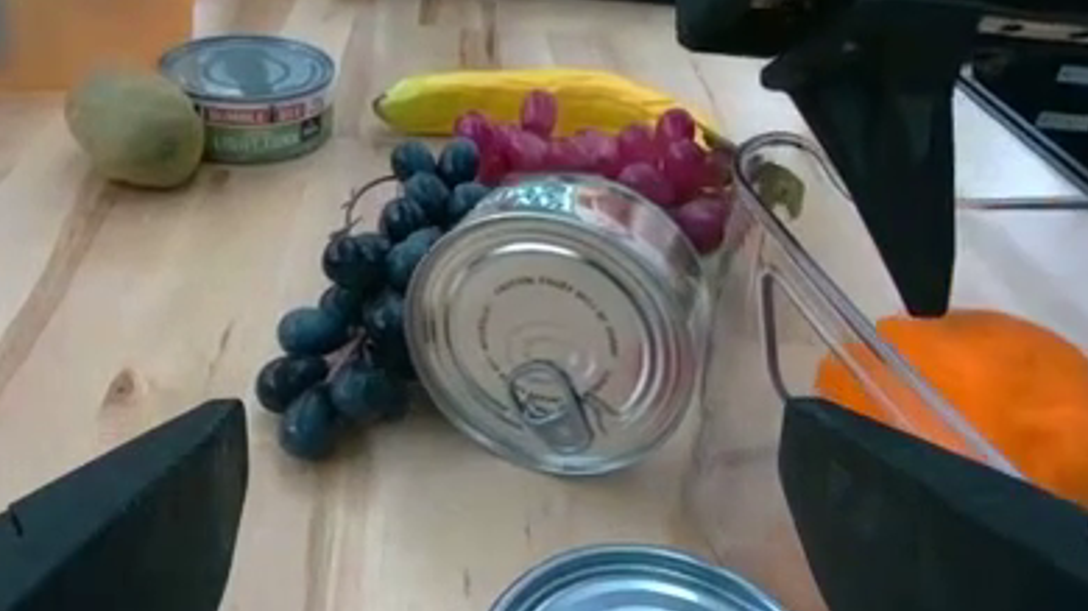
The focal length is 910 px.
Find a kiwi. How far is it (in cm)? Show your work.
Location: (135, 126)
Edges: (68, 128), (205, 128)
Size in pixels = 205 − 68 = 137 px
True size ≈ 5.8 cm
Distance from the camera = focal length × true size / size in pixels = 910 × 5.8 / 137 = 38.5 cm
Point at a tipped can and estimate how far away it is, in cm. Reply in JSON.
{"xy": [556, 322], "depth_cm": 24.9}
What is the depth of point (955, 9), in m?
0.211
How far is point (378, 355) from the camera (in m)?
0.280
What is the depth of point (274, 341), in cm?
31.9
